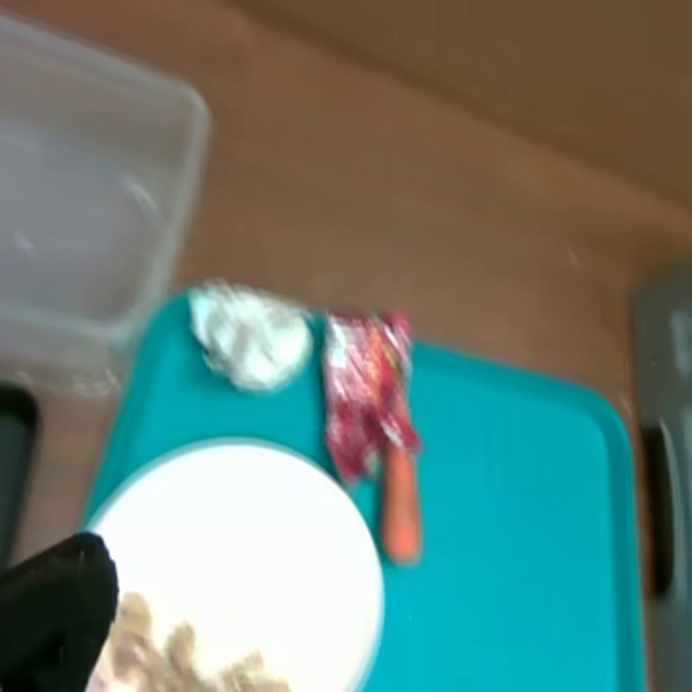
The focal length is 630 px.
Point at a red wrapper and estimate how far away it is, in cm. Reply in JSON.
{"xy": [366, 354], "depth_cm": 46.8}
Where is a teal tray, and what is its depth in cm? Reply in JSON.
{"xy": [516, 606], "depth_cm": 47.1}
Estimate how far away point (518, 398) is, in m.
0.545
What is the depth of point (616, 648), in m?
0.490
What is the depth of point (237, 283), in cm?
48.4
